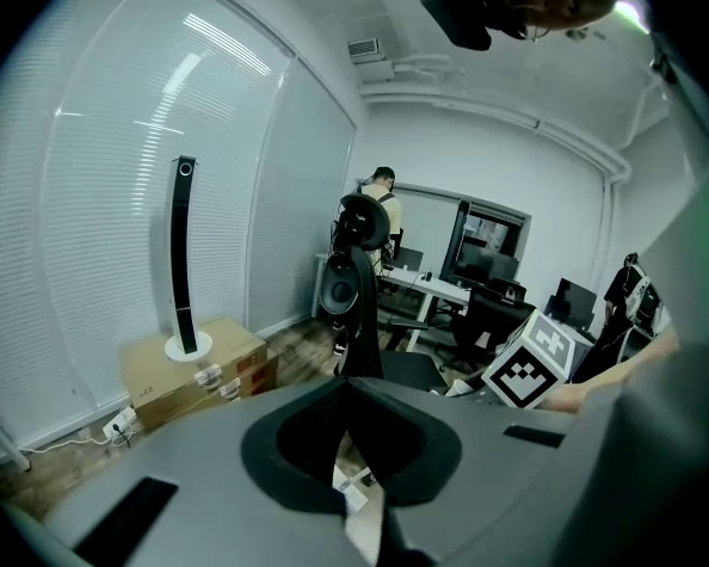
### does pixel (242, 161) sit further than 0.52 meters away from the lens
yes

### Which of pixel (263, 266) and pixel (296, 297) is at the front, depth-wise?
pixel (263, 266)

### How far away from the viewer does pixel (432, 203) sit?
It's about 2.0 meters away.

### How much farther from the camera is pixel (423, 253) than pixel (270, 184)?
Estimated 0.9 meters.

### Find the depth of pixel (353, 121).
Pixel (353, 121) sits about 1.7 meters away.

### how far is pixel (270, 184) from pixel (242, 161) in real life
Somewhere around 0.3 meters.

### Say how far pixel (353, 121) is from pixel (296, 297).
They're about 2.2 meters apart.

